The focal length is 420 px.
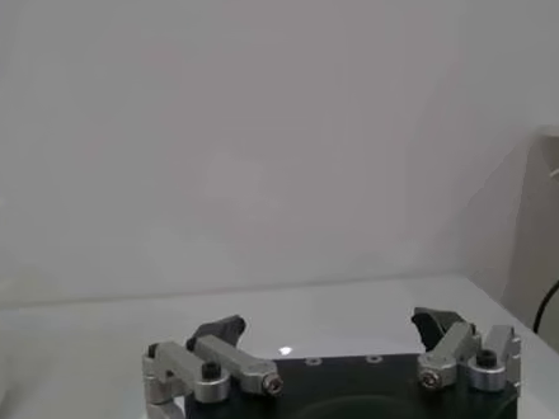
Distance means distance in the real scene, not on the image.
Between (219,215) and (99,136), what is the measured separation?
0.609ft

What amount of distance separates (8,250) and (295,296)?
402 mm

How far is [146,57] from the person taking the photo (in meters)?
0.549

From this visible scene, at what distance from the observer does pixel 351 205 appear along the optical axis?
60.2cm

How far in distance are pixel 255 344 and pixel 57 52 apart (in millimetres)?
433

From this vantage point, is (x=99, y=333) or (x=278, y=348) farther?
(x=99, y=333)

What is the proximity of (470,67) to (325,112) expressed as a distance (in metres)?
0.208

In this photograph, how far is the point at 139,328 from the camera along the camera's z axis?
1.754 ft

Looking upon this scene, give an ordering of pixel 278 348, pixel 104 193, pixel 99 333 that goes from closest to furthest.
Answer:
pixel 278 348
pixel 99 333
pixel 104 193

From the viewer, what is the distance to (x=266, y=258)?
617 mm

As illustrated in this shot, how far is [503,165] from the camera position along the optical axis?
23.42 inches

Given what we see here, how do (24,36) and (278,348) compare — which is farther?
(24,36)

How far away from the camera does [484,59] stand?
55.9 cm

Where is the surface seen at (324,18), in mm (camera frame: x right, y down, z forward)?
(59, -245, 543)

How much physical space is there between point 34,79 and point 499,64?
61.0 centimetres

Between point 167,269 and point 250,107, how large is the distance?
0.260 metres

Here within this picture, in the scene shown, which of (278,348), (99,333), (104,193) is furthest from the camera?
(104,193)

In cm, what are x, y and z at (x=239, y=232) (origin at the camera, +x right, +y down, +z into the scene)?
(-5.6, 3.4, 60.7)

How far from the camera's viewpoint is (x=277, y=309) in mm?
555

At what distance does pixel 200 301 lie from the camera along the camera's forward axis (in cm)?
59.7

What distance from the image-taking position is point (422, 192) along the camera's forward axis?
60.1cm

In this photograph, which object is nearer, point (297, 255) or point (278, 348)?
point (278, 348)

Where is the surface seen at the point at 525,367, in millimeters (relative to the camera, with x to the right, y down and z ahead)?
(236, 152, 383)
